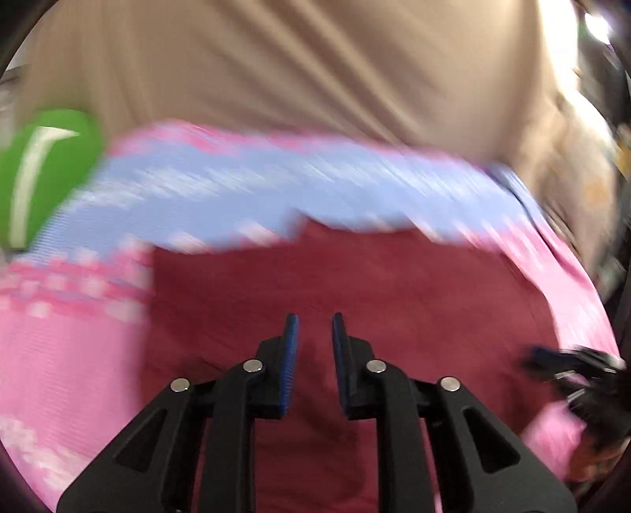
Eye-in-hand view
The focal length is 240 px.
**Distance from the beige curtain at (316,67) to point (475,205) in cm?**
46.2 centimetres

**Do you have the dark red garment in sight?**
yes

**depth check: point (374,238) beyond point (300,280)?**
yes

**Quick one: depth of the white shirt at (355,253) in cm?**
I can't tell, because I don't see any white shirt.

